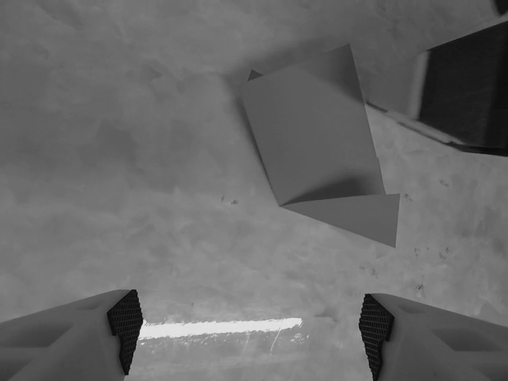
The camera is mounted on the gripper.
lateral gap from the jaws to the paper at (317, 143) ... 2.1 in to the right.
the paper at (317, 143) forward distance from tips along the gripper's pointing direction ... 6.7 in.
